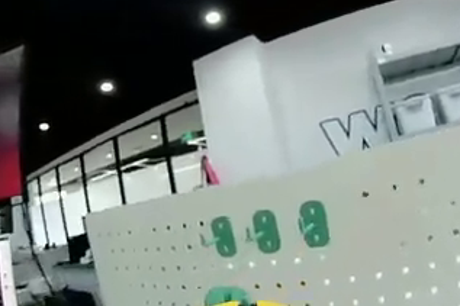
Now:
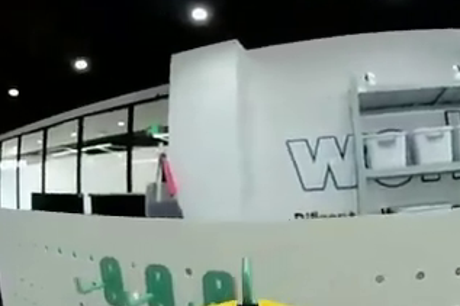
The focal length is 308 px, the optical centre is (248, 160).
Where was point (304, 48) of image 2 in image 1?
[318, 31]
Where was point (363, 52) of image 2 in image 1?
[375, 25]
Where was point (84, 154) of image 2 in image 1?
[123, 173]
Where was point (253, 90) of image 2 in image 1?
[278, 81]
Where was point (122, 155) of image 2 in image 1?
[160, 168]
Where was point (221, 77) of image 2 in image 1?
[245, 74]
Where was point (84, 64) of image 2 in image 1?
[110, 86]
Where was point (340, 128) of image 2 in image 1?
[368, 101]
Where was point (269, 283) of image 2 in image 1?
[347, 198]
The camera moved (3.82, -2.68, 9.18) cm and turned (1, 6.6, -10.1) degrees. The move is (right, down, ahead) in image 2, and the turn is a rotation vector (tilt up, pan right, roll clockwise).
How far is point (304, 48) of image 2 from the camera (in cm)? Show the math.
In image 1: (318, 31)
Lens distortion: too large to triangulate
Estimated depth ≈ 274.7 cm
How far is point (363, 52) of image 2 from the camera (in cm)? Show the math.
In image 1: (375, 25)
Lens distortion: too large to triangulate
Estimated depth ≈ 255.1 cm
